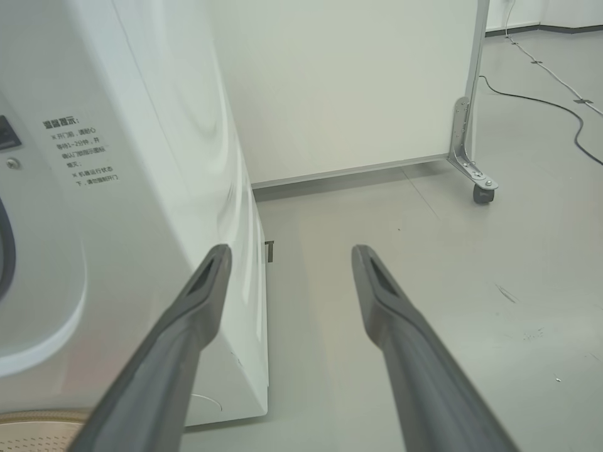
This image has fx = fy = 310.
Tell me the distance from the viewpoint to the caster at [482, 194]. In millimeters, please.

709 mm

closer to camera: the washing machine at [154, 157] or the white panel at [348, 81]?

the washing machine

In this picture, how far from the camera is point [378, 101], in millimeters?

719 mm

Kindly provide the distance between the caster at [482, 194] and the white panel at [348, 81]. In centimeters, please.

37.8 cm

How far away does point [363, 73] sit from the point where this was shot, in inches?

27.0 in

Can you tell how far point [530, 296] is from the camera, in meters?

0.493 m

